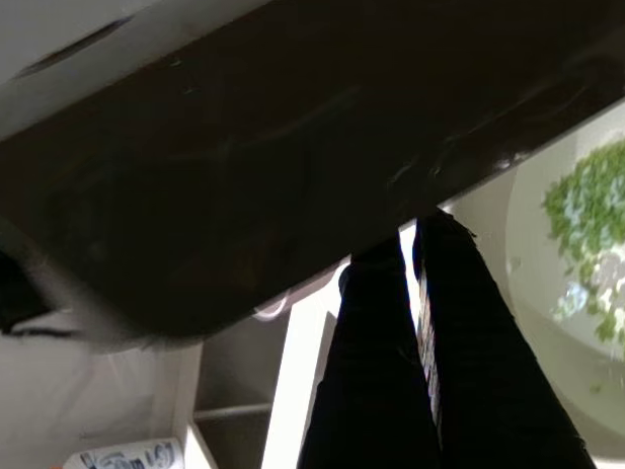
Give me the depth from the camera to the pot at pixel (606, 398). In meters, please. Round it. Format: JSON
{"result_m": 0.38}

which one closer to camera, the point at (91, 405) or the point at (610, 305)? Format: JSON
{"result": "point at (610, 305)"}

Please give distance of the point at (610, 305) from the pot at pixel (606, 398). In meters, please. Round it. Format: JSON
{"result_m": 0.06}

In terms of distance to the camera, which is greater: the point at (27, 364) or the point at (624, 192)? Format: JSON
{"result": "point at (27, 364)"}

